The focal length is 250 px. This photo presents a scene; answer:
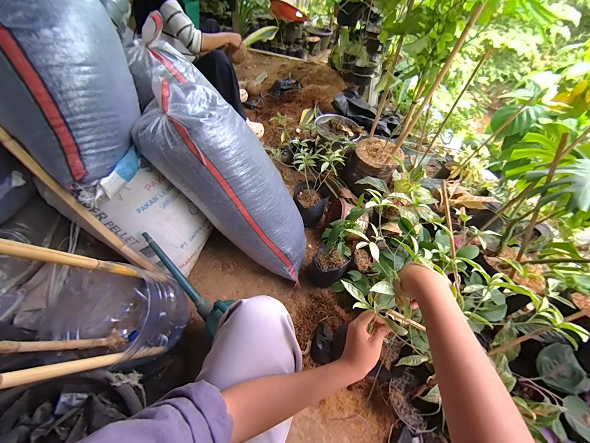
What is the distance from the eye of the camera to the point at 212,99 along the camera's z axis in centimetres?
78.6

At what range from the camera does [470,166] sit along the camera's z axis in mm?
1272

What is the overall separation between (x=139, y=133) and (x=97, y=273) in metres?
0.438

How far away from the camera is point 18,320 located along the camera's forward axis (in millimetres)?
680

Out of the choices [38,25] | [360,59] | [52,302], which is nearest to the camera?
[38,25]

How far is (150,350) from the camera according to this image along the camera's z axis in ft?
2.074

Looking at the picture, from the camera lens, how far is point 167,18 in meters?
1.116

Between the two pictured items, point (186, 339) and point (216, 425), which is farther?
point (186, 339)

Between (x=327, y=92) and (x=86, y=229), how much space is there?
169.0 centimetres

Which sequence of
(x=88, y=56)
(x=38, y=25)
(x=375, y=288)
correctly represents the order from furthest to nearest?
(x=88, y=56)
(x=38, y=25)
(x=375, y=288)

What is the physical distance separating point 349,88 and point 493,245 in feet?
4.978

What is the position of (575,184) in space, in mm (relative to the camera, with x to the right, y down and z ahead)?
(624, -82, 558)

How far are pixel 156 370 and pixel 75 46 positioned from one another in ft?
2.669

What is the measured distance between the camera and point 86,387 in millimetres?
489

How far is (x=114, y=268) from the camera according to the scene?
1.842 feet

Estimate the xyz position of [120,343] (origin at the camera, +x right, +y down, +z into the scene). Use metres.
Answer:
(-0.504, 0.351, 0.723)

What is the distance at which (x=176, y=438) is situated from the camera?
0.265 m

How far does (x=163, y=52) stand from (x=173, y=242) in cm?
63.5

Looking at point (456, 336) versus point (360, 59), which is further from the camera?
point (360, 59)

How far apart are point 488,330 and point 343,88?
180.2 centimetres

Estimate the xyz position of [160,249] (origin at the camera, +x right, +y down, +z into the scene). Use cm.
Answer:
(-41.0, 8.6, 76.7)

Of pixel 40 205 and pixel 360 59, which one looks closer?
pixel 40 205

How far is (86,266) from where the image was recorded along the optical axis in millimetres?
489
